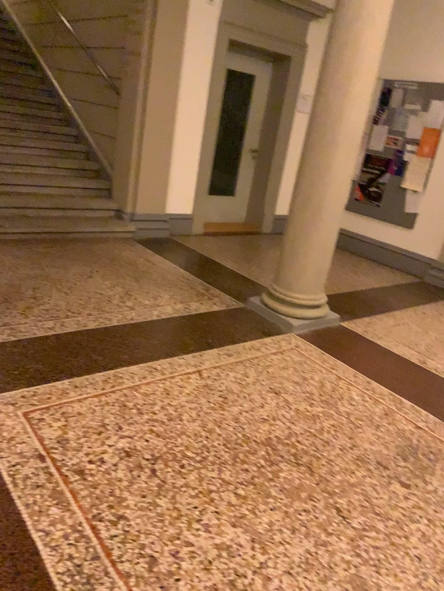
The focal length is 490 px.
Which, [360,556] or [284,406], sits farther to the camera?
[284,406]

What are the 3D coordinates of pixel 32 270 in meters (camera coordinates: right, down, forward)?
(-1.49, -0.15, 3.91)

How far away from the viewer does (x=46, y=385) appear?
2.41 m

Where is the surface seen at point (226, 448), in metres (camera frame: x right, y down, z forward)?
(0.02, 0.71, 2.20)

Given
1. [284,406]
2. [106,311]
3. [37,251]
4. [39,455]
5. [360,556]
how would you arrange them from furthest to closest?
[37,251] > [106,311] > [284,406] > [39,455] > [360,556]

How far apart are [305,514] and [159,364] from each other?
1212 mm

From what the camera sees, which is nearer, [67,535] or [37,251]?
[67,535]

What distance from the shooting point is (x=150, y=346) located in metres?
3.00

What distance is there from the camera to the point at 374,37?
3.11 meters

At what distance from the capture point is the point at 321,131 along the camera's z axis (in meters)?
3.32

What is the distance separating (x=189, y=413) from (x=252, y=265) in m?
2.74

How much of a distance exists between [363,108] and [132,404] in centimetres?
240

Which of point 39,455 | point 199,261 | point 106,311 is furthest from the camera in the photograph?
point 199,261

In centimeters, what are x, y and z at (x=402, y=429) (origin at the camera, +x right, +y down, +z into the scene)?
(95, 74, 259)

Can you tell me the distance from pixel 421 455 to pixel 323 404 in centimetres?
54

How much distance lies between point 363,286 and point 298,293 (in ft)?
4.98

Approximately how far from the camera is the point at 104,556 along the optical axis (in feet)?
5.18

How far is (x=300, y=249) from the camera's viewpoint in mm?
3574

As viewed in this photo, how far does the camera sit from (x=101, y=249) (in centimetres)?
472

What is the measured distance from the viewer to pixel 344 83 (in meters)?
3.20

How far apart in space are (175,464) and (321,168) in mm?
2221

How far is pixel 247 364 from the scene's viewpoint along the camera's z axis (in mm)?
2982

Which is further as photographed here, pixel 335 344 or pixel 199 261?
pixel 199 261
